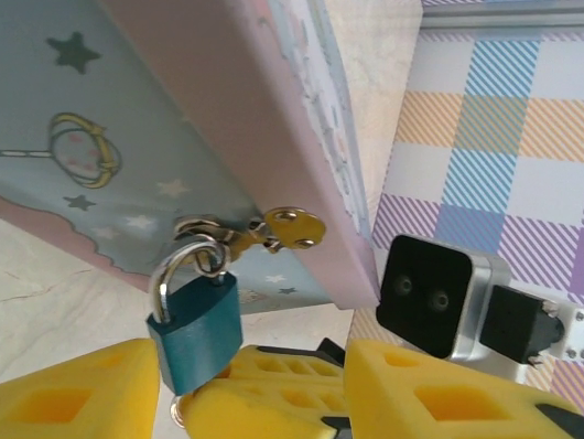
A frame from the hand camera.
If I add a logo on one half, which half keeps it off the silver shackle, right or left?
Right.

If the silver shackle were dragged vertically to the bottom of the photo, would the bottom-left quarter contain it?
Yes.

Where should a robot be, left or right of the padlock, to pull it away from the side edge of the picture it's nearest?
Right.

The padlock should sit in the middle of the final image. Adding canvas is not allowed, only trimming: which side, right or left?
Right.

